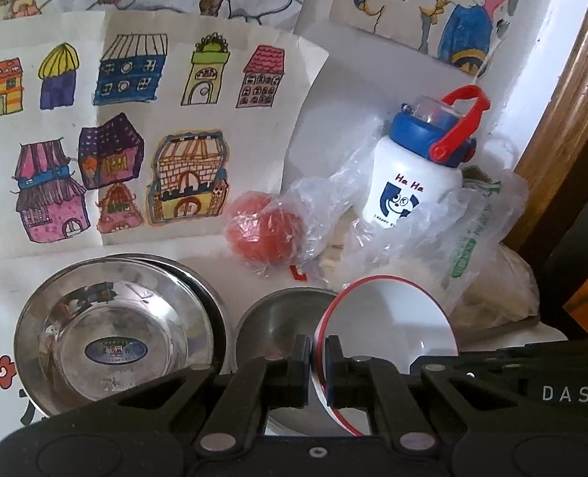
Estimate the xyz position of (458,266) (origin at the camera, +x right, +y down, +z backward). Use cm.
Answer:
(13.5, 2.2, -25.6)

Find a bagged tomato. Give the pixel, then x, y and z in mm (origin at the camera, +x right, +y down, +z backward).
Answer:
(260, 231), at (-30, -6, -301)

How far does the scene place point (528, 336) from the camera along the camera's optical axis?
34.0cm

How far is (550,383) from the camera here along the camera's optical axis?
0.088m

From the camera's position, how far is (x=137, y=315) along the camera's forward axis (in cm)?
25.4

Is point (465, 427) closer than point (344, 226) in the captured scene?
Yes

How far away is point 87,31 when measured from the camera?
0.185 metres

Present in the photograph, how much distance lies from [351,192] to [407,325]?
7.43 inches

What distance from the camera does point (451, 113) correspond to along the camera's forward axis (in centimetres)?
30.4

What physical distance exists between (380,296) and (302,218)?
0.509 feet

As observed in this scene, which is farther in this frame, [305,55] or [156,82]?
[305,55]

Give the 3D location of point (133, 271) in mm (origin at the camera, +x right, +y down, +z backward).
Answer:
(-137, 26, -267)

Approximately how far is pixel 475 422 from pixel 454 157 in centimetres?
31.2

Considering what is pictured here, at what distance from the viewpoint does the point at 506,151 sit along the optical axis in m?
0.443

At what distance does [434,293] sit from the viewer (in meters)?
0.254

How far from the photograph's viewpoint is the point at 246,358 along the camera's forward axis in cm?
21.2

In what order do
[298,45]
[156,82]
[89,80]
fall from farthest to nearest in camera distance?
[298,45], [156,82], [89,80]

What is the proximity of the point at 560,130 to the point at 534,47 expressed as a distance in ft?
0.470
